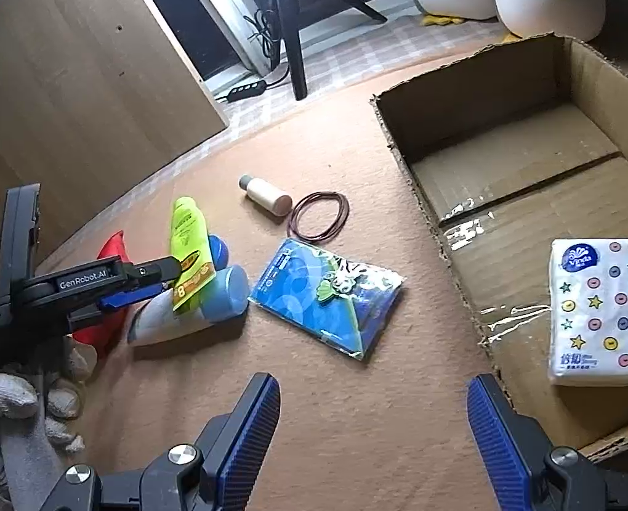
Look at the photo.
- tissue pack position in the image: (603, 311)
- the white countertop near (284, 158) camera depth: No white countertop in this image.
